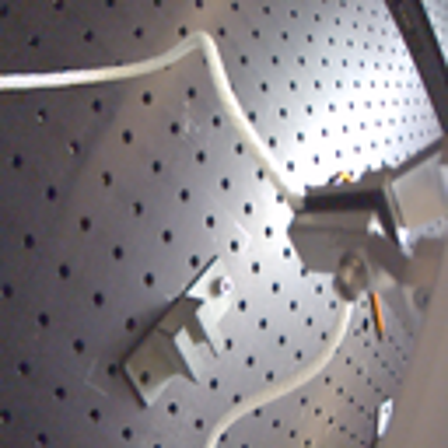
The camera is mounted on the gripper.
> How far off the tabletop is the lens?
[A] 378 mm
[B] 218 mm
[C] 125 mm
[B]
